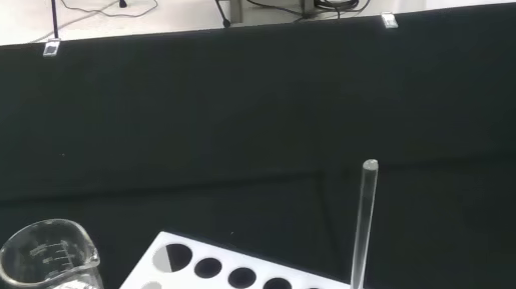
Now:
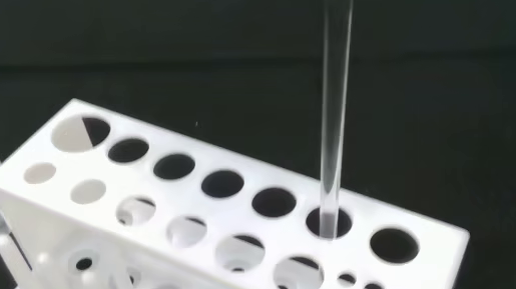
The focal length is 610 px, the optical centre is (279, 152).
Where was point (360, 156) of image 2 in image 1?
hidden
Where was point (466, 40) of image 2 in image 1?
[427, 151]
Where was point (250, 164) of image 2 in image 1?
[295, 272]
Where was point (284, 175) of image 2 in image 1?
[317, 278]
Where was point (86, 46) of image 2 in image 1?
[136, 172]
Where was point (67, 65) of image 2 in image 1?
[124, 189]
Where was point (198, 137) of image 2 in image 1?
[236, 243]
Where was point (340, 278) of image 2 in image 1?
out of view
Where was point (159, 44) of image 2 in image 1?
[193, 167]
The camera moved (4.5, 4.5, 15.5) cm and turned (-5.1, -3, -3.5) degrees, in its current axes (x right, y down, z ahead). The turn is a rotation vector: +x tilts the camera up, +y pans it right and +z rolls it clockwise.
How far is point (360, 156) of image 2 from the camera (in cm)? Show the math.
Match in image 1: hidden, so can't triangulate
Depth: about 43.4 cm
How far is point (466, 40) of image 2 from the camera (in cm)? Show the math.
Match in image 1: (427, 151)
Lens distortion: small
Without the rotation = (427, 151) rotated by (5.1, 3, 3.5) degrees = (463, 106)
Parallax in y = 106 - 40 = 66 px
Pixels from centre = 106 - 152 = -46 px
Depth = (focal length * move down - pixels from centre * move ahead) / parallax = (610 * 4.5 - (-46) * 15.5) / 66 = (2745 - (-713)) / 66 = 3458 / 66 = 52.4 cm
